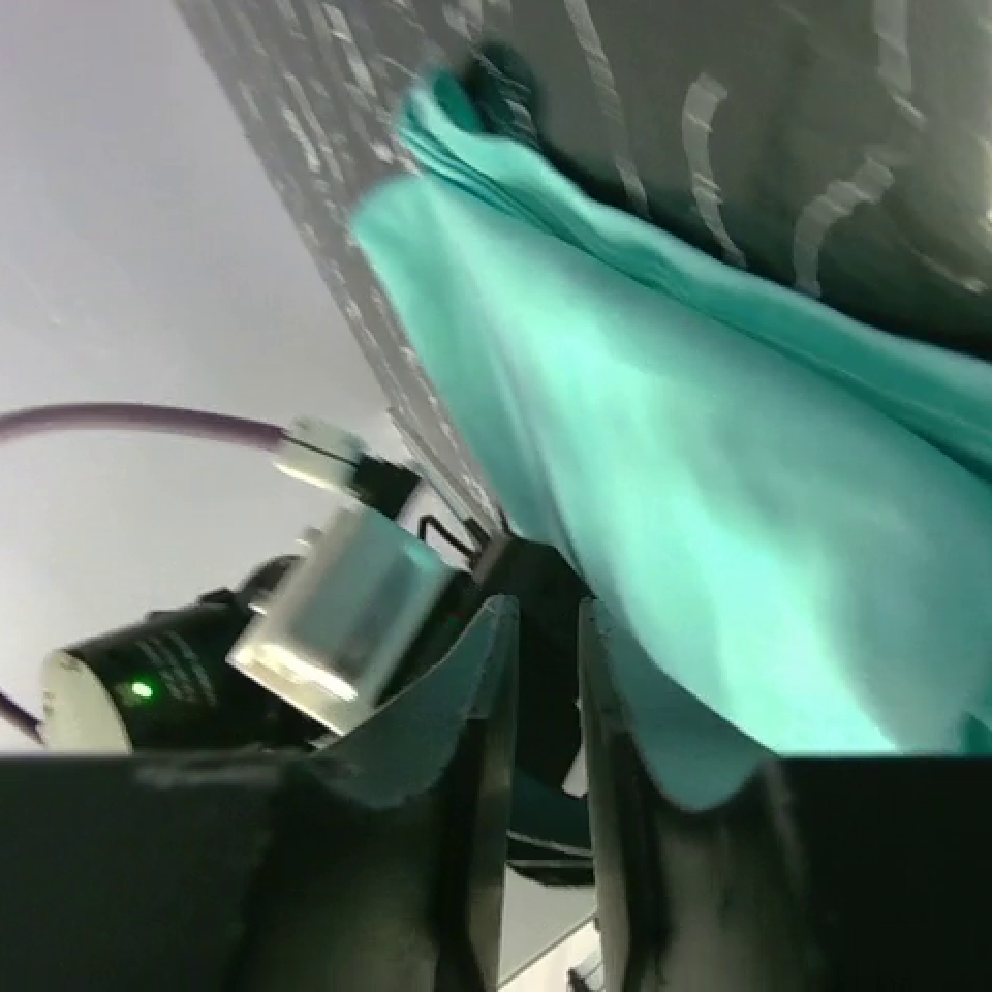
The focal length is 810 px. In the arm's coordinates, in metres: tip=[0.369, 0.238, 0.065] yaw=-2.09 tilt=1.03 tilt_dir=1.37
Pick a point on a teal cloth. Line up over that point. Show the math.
Teal cloth: pixel (881, 542)
Where the gripper would land: (703, 513)
Offset right in the picture ≈ 0.027 m
Offset up in the picture ≈ 0.030 m, after correcting for the viewing angle (in raw pixels, the point is below the landing spot)
Picture right, in the arm's axes = (cos(yaw), sin(yaw)) = (cos(-2.09), sin(-2.09)) = (-0.496, -0.868)
Picture up, in the arm's axes = (-sin(yaw), cos(yaw)) = (0.868, -0.496)
Move = offset right × picture right + offset up × picture up = 0.027 × (-0.496, -0.868) + 0.030 × (0.868, -0.496) = (0.013, -0.038) m
New position = tip + move = (0.369, 0.238) + (0.013, -0.038) = (0.382, 0.200) m
Distance to move = √(0.013² + (-0.038)²) = 0.040 m
Lined up before the move (within 0.02 m)? 0.040 ≥ 0.02, so no
